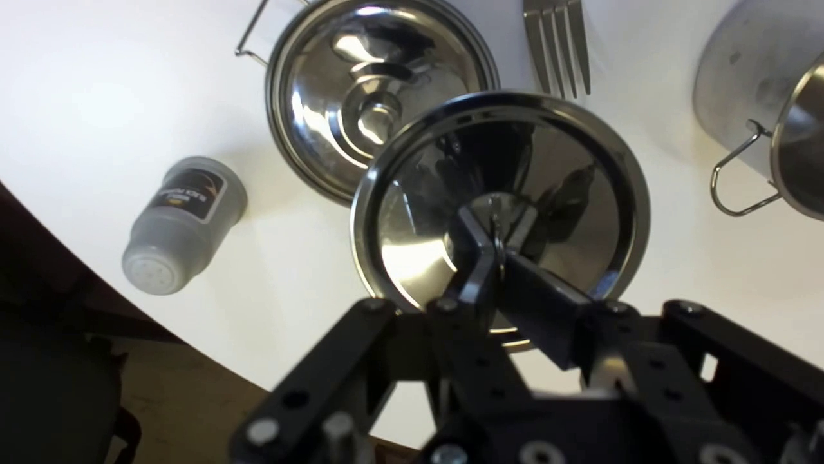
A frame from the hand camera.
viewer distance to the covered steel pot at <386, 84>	19 centimeters.
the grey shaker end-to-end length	8 centimeters.
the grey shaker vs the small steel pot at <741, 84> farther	The grey shaker.
